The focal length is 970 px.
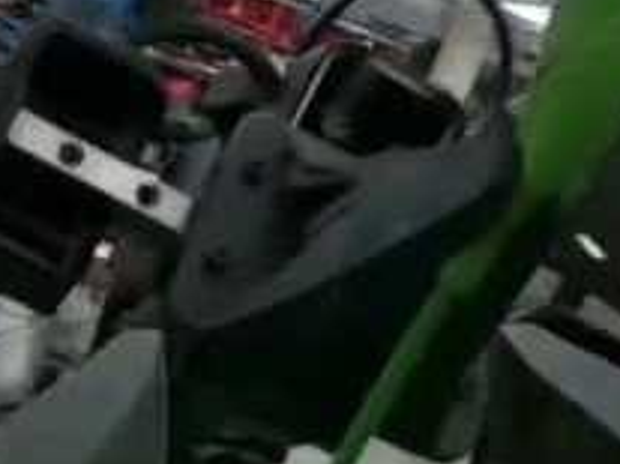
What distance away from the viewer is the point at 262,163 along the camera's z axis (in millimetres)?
224

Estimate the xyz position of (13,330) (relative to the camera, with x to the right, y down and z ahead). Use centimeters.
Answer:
(-90.9, 30.2, 291.6)

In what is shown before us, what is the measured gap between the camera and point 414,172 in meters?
0.189

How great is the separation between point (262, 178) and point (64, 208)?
0.153ft

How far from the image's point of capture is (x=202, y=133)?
0.248 m

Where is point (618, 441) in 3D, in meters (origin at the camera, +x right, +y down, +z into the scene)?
(0.024, 0.017, 0.080)

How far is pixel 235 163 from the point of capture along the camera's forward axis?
224 mm

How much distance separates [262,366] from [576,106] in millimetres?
89

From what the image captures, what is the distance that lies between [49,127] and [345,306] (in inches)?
3.10

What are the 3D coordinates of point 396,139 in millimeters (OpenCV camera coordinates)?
(24, -26, 277)

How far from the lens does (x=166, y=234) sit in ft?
0.745

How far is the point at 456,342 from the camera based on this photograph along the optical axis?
19.8cm

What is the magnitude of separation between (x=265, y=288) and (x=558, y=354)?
112mm

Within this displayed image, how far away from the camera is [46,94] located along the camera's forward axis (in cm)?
22.2

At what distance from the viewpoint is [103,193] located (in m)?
0.220

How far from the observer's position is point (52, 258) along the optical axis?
0.220 metres
